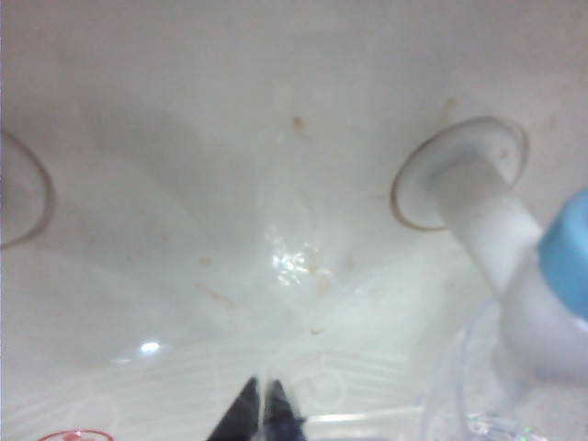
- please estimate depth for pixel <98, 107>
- 7.0 cm
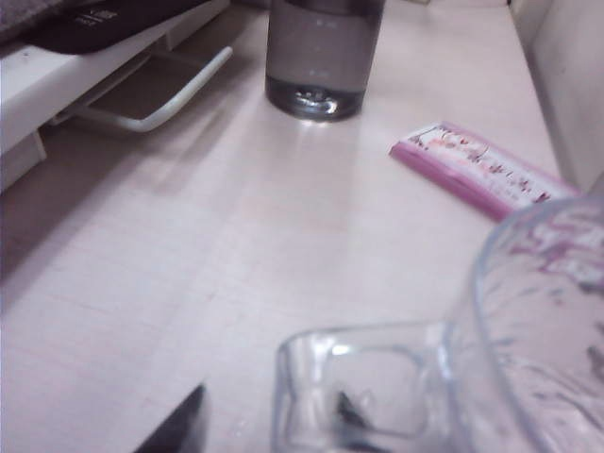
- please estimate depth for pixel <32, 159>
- 20.5 cm
